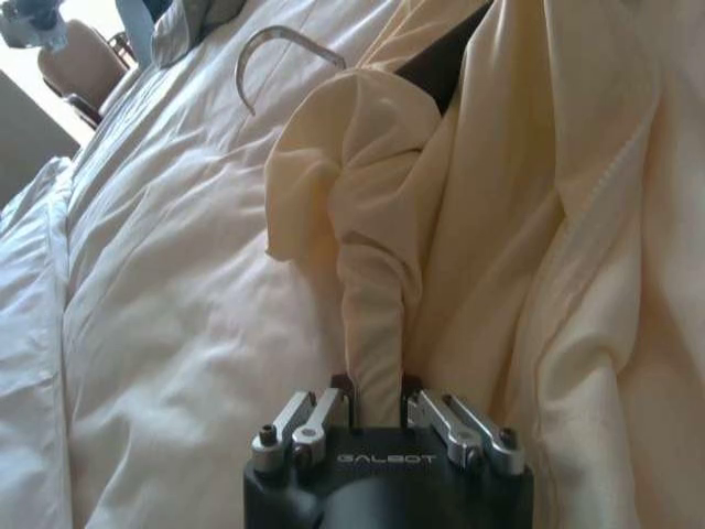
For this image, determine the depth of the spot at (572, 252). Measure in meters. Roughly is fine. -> About 0.16m.
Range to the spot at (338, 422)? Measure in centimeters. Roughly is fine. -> About 15cm.
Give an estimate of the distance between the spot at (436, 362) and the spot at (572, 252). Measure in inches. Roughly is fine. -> About 3in.
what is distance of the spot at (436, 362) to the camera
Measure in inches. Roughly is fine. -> About 8in.
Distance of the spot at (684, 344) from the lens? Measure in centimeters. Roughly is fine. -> About 13cm.
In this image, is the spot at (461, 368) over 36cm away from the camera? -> No.
